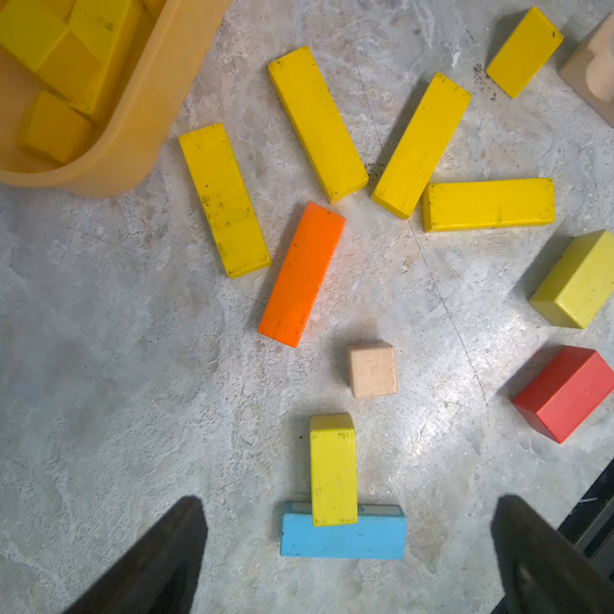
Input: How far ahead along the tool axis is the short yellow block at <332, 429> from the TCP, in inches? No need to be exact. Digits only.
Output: 4
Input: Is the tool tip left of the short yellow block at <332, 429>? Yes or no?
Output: no
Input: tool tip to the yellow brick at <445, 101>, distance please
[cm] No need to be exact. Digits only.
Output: 24
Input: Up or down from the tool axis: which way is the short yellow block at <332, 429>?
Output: down
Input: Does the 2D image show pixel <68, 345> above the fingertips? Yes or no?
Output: yes
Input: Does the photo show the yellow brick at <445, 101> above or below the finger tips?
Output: above
